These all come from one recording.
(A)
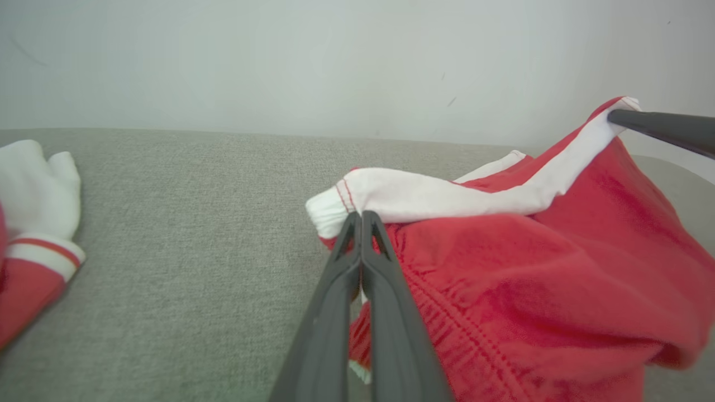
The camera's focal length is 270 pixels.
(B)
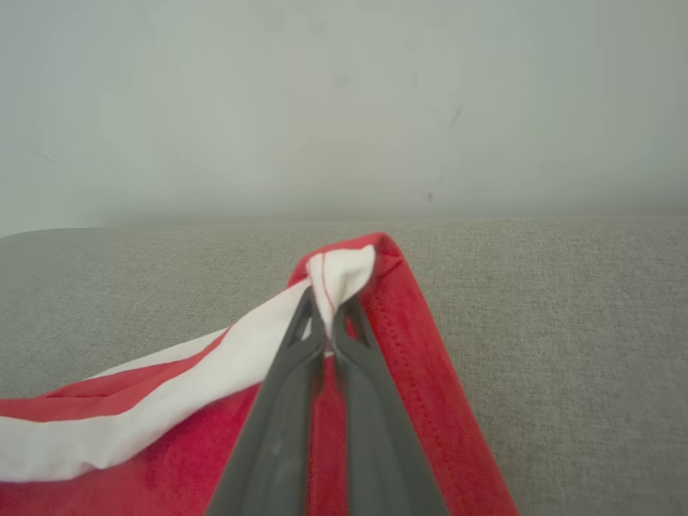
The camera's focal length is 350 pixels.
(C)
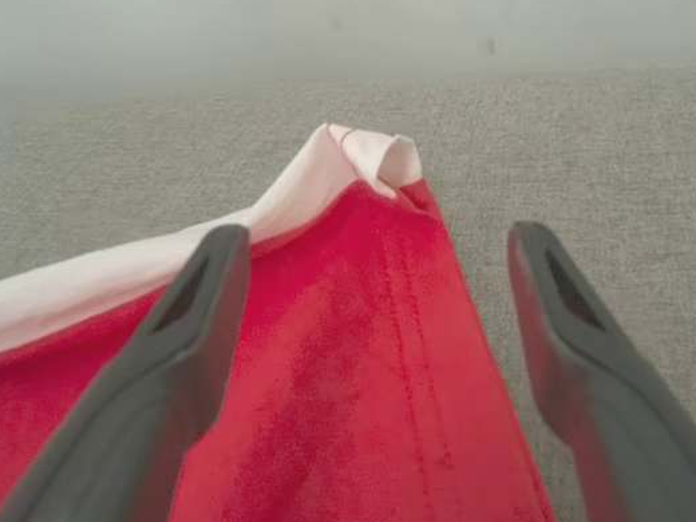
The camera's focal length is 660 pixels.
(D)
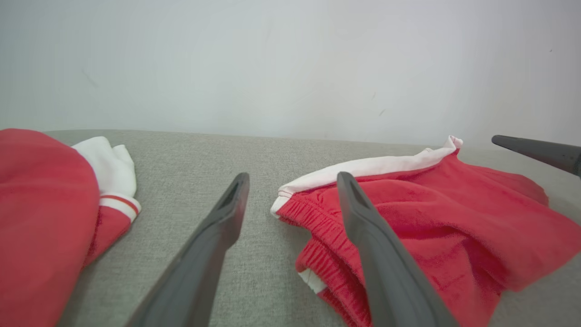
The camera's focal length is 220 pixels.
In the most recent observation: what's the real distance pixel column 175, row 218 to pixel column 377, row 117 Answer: 453 mm
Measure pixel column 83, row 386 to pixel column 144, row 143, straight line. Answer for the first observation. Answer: Roughly 190 mm.
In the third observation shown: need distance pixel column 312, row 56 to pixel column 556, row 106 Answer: Close to 208 mm.
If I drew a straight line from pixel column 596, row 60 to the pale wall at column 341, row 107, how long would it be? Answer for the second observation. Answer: They're about 194 mm apart.
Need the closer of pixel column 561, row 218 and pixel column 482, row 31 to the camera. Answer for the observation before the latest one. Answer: Pixel column 561, row 218.
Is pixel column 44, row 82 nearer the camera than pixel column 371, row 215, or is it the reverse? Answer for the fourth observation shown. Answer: Pretty sure it's pixel column 371, row 215.
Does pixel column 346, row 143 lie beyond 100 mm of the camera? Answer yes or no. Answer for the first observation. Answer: yes
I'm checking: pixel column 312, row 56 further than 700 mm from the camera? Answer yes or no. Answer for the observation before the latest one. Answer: no
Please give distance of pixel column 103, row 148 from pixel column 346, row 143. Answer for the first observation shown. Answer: Somewhere around 200 mm.
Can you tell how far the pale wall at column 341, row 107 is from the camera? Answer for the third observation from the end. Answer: Estimated at 308 mm.
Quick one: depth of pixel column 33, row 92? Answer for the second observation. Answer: Roughly 351 mm from the viewpoint.
